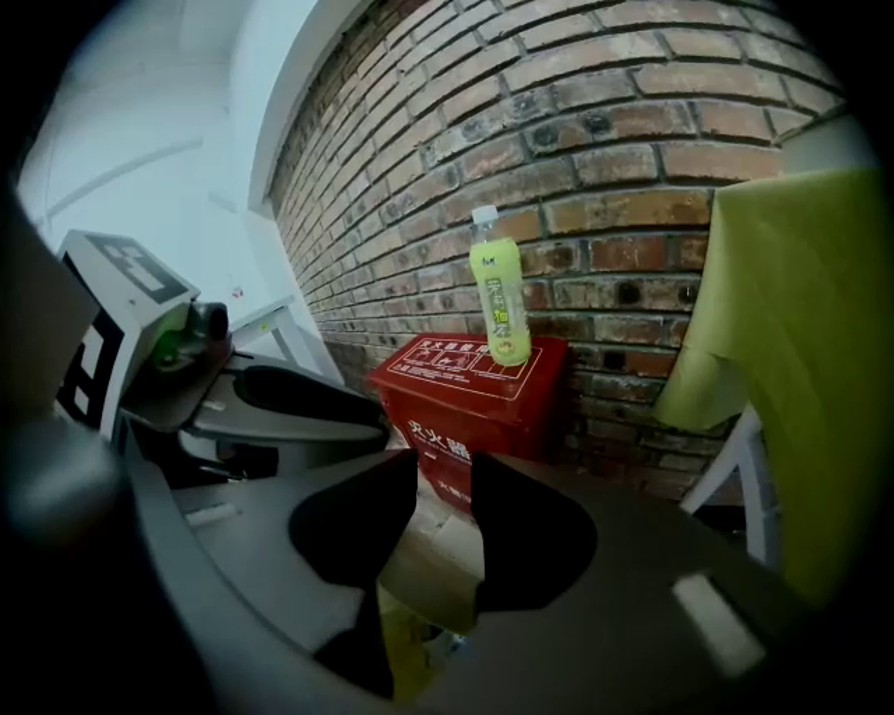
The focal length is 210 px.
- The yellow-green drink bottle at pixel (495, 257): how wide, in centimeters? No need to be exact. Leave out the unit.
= 5
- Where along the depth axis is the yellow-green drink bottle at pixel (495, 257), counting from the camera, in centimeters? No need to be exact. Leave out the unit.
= 23
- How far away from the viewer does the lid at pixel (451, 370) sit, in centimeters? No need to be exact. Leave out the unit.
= 36
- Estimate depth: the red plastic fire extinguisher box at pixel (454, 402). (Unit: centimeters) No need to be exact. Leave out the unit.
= 29
